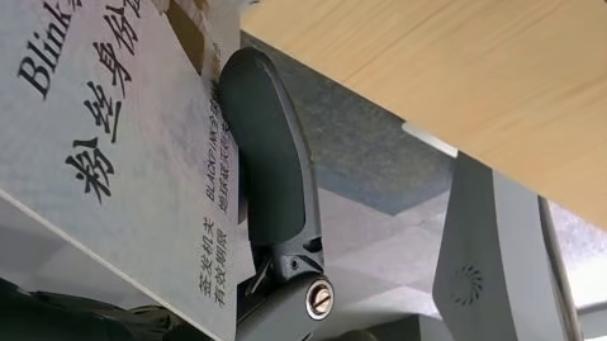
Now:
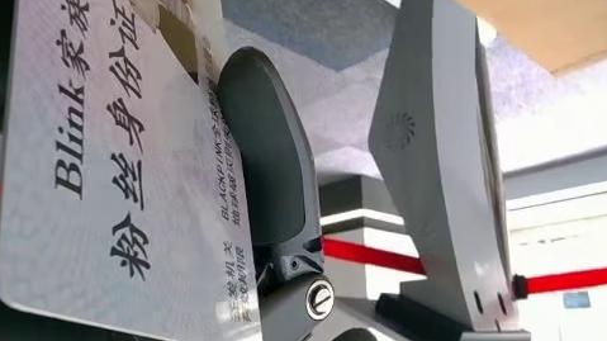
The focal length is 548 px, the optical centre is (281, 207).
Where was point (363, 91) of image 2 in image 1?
[419, 234]
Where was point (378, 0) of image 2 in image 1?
[431, 149]
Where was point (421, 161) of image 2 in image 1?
[493, 318]
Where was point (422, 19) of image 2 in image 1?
[481, 171]
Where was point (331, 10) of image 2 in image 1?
[385, 160]
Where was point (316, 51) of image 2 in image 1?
[370, 197]
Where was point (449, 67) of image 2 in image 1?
[513, 218]
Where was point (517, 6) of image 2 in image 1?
out of view
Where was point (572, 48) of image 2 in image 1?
out of view
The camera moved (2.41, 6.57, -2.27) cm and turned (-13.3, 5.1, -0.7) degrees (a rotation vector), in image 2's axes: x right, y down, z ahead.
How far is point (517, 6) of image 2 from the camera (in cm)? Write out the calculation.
Same point in image 1: out of view, so can't triangulate
Depth ≈ 40.9 cm
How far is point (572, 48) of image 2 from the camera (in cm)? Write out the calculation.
Same point in image 1: out of view, so can't triangulate
Depth ≈ 47.2 cm
